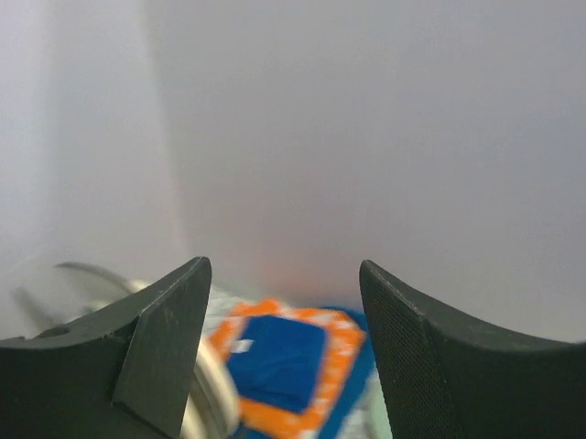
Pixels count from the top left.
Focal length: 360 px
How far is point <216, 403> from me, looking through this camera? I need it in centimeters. 34.5 centimeters.
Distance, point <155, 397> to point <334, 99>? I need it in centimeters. 49.2 centimeters.
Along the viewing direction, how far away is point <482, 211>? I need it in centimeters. 53.9 centimeters.
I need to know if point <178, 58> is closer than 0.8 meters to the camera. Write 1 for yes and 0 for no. 1
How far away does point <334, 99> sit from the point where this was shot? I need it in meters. 0.516 meters.
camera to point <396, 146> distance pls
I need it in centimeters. 52.6 centimeters.
